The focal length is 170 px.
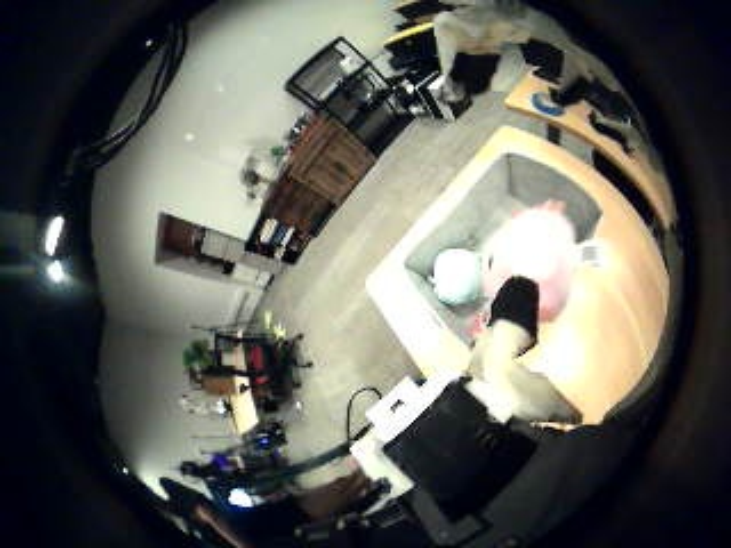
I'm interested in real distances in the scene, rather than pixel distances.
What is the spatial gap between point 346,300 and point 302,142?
1784mm

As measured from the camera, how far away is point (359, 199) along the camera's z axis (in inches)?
80.62

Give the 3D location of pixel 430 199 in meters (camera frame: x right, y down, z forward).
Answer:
(0.594, -0.603, 1.384)

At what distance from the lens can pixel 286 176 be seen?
71.28 inches

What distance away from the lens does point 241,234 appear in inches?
82.80

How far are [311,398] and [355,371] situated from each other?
0.811 meters

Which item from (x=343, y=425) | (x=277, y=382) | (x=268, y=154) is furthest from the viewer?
(x=277, y=382)

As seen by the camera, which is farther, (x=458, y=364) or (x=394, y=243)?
(x=394, y=243)

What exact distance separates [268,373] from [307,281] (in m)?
1.244

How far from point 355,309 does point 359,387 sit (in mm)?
709

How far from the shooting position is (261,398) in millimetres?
1972

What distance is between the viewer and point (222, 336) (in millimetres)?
1424

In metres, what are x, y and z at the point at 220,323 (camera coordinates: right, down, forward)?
(-2.934, 1.122, 2.836)

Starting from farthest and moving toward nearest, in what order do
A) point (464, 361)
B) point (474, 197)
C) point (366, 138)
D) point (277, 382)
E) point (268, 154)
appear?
point (366, 138)
point (277, 382)
point (268, 154)
point (464, 361)
point (474, 197)

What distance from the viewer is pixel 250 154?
5.129 ft

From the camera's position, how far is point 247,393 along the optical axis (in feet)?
4.467

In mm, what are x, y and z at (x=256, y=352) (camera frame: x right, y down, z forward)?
(-1195, 953, 1650)

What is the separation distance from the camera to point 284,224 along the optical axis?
87.52 inches

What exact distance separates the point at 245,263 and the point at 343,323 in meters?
1.920

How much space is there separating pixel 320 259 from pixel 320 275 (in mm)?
231

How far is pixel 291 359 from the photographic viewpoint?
202.0 centimetres

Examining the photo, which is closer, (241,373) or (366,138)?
(241,373)

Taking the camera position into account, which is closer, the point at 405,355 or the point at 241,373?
the point at 405,355
